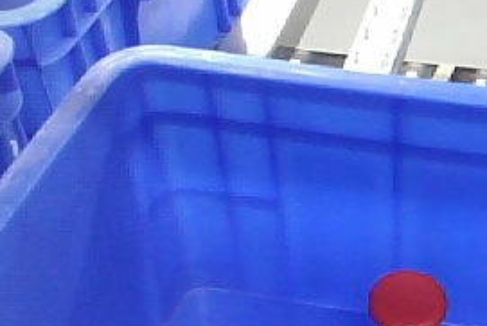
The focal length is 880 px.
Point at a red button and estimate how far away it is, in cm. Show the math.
Position in the image: (407, 299)
Edge pixels: (369, 303), (448, 303)
Size in the image = 448 - 369 = 79 px
Physical size ≈ 3.8 cm
Depth = focal length * physical size / size in the image = 880 * 3.8 / 79 = 42.3 cm
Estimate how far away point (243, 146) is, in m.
0.448
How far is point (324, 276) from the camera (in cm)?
50.3
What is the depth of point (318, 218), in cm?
47.2
